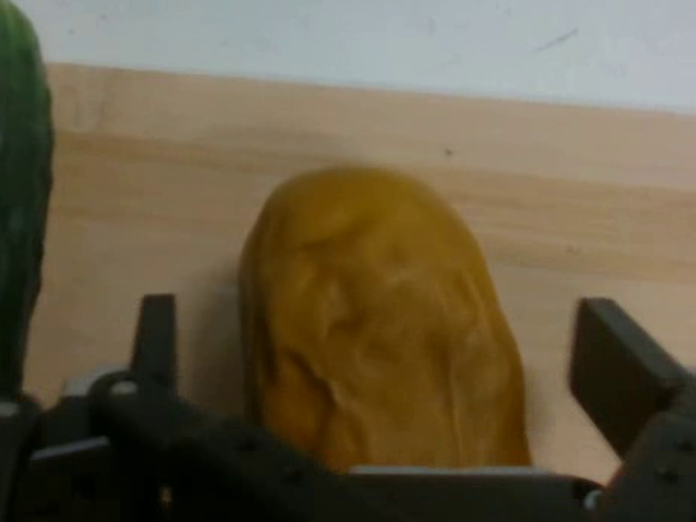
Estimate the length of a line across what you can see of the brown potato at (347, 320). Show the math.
Actual span ≈ 5.0 cm
Endpoints: (243, 325), (502, 313)
Apparent span = √((502 − 243)² + (325 − 313)²) = 259 px
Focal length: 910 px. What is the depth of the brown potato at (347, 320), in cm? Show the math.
Depth = focal length × actual span ÷ apparent span = 910 × 5.0 ÷ 259 = 17.6 cm
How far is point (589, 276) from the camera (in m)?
0.232
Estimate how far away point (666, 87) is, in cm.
25.7
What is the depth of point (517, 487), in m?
0.107
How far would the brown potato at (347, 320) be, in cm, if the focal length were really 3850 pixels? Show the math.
Depth = focal length × actual span ÷ apparent span = 3850 × 5.0 ÷ 259 = 74.3 cm
